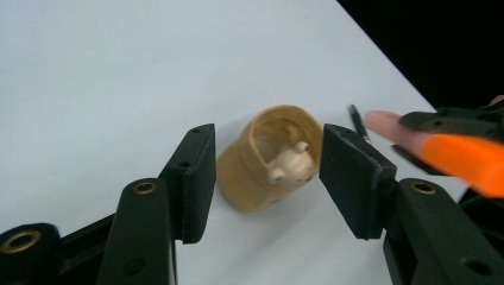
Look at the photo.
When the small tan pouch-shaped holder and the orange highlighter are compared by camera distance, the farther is the small tan pouch-shaped holder.
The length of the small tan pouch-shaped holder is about 106 millimetres.
